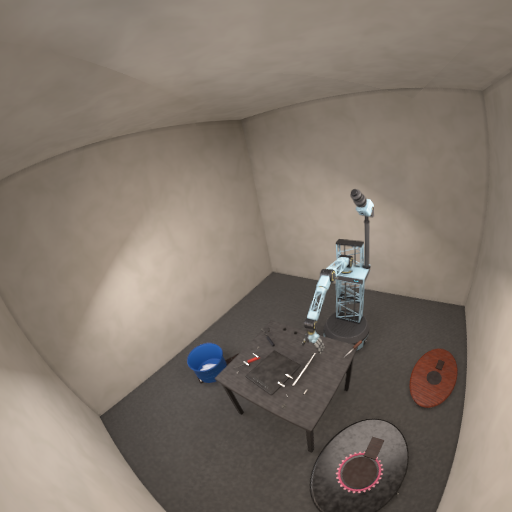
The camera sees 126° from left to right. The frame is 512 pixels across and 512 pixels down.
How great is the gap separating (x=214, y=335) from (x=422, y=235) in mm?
3466

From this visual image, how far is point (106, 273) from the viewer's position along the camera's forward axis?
231.4 cm

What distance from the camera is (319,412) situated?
1.391 m

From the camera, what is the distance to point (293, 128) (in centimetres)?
318.1

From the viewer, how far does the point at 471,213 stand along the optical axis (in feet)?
6.875

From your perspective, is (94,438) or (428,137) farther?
(428,137)

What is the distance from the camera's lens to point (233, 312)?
12.920 feet

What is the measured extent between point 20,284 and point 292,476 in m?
3.229

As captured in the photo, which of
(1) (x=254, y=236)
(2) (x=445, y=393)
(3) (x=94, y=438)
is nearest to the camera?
(3) (x=94, y=438)

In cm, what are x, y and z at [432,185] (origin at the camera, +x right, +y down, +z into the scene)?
(229.5, -91.7, 233.0)

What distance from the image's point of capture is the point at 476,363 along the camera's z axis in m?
1.516

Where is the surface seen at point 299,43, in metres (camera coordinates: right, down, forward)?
(0.256, -1.250, 0.952)

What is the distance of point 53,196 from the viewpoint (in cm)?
170.9

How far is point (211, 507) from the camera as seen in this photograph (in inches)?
47.16

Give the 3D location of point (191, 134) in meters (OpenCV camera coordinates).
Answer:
(-0.924, -1.740, 2.944)

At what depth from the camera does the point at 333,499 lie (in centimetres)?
110.2

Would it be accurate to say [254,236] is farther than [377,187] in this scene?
Yes

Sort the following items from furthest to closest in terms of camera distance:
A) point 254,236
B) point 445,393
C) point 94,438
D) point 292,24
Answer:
point 254,236 → point 445,393 → point 94,438 → point 292,24

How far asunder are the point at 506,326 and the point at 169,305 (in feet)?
12.723

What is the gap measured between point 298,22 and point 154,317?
10.906 ft

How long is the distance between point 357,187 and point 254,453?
353.8 centimetres

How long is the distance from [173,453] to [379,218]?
13.108 ft

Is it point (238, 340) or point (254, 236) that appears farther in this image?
point (254, 236)
